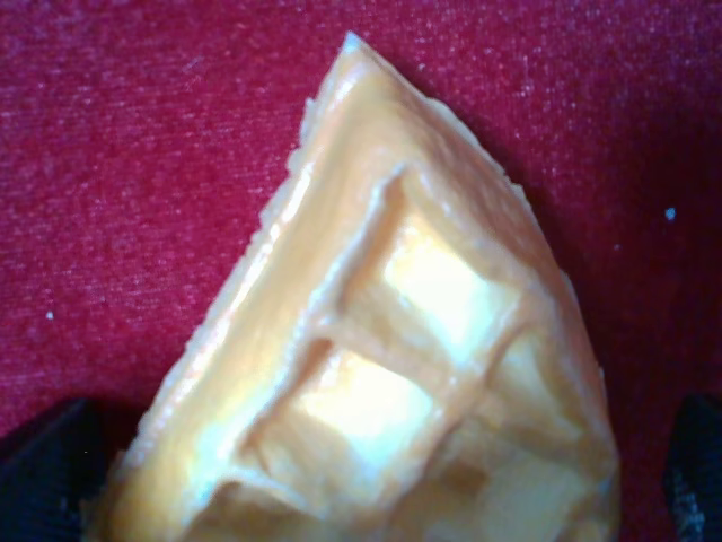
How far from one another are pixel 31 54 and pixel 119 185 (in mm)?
22

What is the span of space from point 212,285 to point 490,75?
0.057 meters

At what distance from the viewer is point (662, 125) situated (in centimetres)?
11.4

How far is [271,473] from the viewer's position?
3.46 inches

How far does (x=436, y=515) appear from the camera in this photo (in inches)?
3.69

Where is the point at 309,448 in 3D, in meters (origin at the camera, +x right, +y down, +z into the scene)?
(-0.008, 0.023, 0.091)

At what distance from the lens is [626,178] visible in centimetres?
11.6

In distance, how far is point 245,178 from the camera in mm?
110

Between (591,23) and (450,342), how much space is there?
0.059 meters

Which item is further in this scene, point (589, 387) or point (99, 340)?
point (99, 340)

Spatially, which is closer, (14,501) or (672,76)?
(14,501)

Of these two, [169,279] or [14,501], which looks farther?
[169,279]

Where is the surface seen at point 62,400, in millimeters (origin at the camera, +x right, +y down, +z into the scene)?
(-49, 20, 112)

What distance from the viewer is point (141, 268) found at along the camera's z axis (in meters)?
0.113

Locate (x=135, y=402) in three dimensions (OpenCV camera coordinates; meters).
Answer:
(-0.040, 0.022, 0.119)

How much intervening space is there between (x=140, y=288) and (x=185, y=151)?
24mm

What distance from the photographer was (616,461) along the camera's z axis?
94mm

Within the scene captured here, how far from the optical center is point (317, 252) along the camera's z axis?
82mm

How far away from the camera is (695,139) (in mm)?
115

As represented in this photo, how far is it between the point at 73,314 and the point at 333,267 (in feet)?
0.185

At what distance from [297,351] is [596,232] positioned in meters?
0.062
